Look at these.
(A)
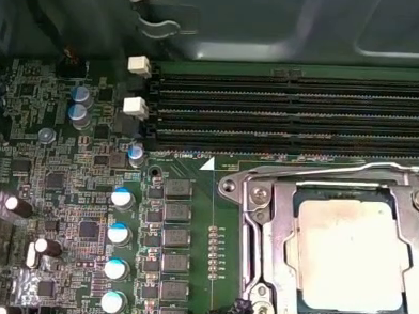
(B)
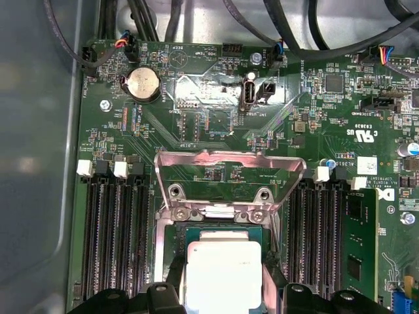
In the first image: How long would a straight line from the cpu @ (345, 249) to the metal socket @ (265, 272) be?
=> about 3 cm
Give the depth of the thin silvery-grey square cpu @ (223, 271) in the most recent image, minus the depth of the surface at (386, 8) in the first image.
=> -3 cm
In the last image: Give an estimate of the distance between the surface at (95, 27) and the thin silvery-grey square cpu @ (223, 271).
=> about 18 cm
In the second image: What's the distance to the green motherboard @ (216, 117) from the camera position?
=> about 17 cm
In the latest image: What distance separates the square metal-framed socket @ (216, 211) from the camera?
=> about 16 cm
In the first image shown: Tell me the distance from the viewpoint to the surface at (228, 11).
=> about 18 cm
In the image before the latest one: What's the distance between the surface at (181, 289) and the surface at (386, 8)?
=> about 14 cm
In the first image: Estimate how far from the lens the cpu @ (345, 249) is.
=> about 17 cm
